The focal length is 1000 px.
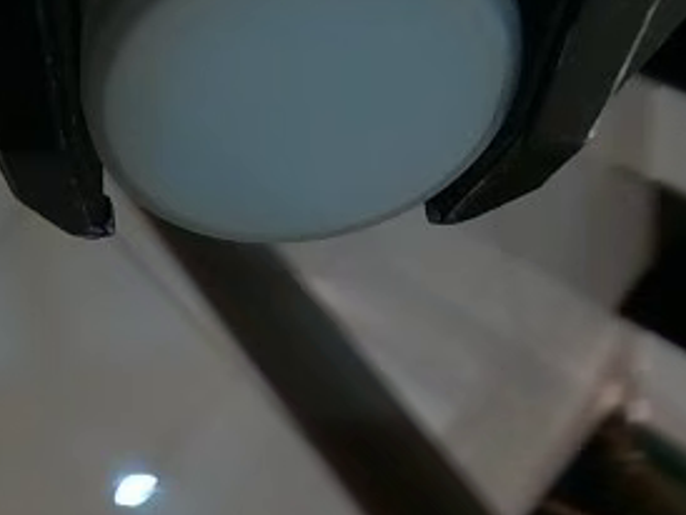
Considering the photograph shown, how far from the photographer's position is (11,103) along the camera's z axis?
7.9cm

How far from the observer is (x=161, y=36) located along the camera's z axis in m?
0.069

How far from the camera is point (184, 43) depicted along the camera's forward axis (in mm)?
70

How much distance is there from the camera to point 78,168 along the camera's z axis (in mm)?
87

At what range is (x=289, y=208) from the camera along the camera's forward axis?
84mm

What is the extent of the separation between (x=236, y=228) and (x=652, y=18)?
0.036 meters

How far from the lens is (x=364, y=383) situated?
46.6 centimetres

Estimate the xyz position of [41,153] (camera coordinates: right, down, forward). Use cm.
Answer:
(-2.6, -0.9, 8.4)

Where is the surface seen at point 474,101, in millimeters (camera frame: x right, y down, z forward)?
(10, -12, 78)

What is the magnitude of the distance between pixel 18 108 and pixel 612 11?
0.153 ft

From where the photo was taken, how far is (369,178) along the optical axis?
83 mm

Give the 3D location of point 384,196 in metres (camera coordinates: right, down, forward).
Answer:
(0.003, -0.005, 0.085)

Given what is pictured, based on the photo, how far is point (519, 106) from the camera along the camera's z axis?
8.8 cm

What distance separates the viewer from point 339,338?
493 millimetres

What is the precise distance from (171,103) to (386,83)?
0.016 metres
